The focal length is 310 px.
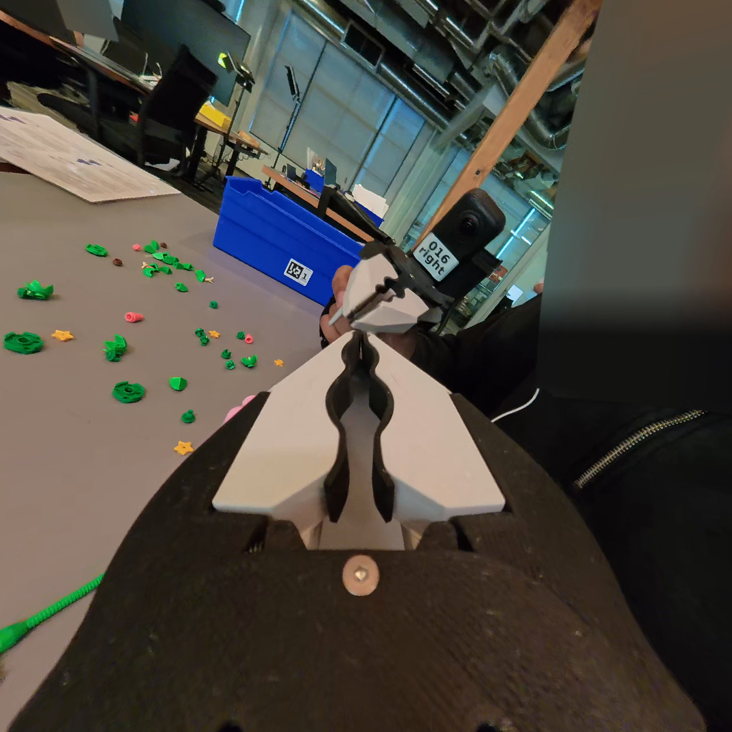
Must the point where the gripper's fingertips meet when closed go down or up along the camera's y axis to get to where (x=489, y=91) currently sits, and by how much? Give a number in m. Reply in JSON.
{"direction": "up", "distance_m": 2.936}

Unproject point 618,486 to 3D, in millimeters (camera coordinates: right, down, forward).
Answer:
(191, 91, 232)

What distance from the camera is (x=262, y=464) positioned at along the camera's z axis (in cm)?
7.3

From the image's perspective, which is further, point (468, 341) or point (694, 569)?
point (468, 341)

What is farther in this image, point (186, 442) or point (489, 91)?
point (489, 91)

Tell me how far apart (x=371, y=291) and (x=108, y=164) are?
61.2cm

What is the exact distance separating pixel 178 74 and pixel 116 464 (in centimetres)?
225.0

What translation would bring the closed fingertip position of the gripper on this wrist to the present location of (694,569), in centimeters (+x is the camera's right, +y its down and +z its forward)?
(19.7, 13.7, 3.1)

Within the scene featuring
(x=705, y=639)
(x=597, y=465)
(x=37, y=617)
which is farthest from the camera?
(x=597, y=465)

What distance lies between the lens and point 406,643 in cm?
4.3

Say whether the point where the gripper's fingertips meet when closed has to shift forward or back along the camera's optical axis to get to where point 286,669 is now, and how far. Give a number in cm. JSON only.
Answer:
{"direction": "back", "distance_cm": 11.2}

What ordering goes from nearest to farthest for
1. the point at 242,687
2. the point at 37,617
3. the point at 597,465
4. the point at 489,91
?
the point at 242,687
the point at 37,617
the point at 597,465
the point at 489,91

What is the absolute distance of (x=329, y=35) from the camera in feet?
16.01

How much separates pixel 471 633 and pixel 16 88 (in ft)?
14.75

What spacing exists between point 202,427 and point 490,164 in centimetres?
301.3

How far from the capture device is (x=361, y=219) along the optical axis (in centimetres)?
161.4

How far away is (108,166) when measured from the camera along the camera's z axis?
19.93 inches

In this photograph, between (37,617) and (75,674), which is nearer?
(75,674)

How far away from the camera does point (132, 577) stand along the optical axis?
5.3cm

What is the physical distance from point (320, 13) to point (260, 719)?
6918 millimetres

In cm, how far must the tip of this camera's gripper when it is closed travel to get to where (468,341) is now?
34.9

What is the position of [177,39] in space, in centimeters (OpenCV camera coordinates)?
(-260.3, -451.2, 424.9)

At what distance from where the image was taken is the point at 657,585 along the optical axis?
0.19m

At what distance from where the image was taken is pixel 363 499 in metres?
0.24

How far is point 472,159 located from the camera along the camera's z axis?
97.20 inches

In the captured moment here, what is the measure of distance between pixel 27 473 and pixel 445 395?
18.9 cm

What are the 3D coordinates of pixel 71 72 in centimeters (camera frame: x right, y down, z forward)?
(-163.8, -163.1, 170.8)
